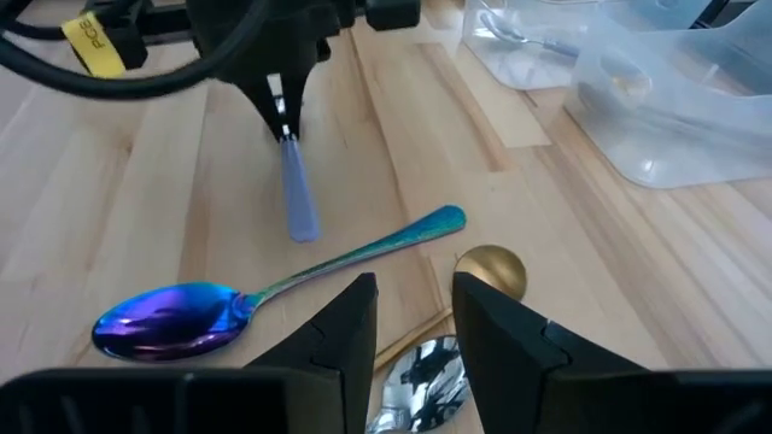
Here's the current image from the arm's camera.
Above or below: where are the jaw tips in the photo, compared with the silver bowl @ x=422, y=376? In the photo, the jaw tips are above the silver bowl @ x=422, y=376.
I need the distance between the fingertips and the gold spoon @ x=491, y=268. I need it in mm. The fingertips are 116 mm from the gold spoon @ x=491, y=268.
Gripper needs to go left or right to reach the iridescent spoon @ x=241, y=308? The answer is left.
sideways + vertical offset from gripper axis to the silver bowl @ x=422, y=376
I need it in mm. To center the silver bowl @ x=422, y=376 on the tool axis, the gripper moves 7 mm to the right and 77 mm down.
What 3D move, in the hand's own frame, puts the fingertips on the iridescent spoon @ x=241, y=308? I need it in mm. In gripper coordinates, the offset from the fingertips to the iridescent spoon @ x=241, y=308 is 83 mm to the left, 56 mm down and 74 mm forward.
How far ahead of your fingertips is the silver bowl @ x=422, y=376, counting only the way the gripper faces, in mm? About 48 mm.
